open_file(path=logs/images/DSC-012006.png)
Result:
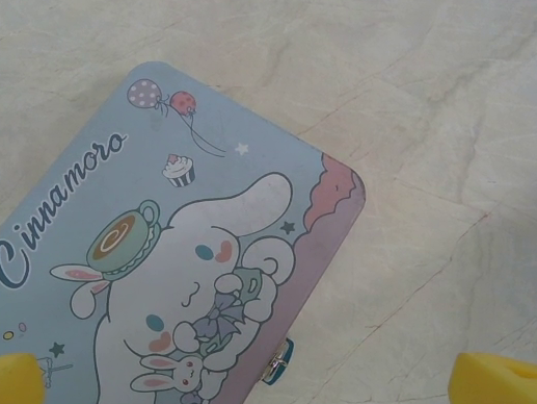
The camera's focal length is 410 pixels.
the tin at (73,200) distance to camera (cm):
17.6
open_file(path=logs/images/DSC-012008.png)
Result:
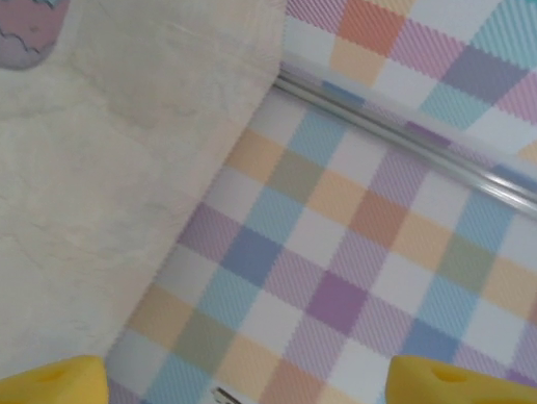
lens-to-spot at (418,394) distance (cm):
7.7
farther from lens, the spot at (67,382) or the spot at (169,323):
spot at (169,323)
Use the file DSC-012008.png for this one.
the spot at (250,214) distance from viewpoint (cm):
77.9
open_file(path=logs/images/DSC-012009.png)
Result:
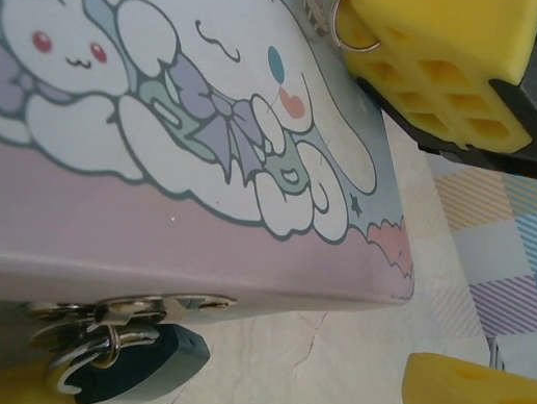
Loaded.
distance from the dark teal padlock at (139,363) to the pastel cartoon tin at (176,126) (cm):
4.7
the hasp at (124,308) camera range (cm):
5.4
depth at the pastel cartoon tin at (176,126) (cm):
5.2
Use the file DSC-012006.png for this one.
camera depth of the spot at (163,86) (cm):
19.5
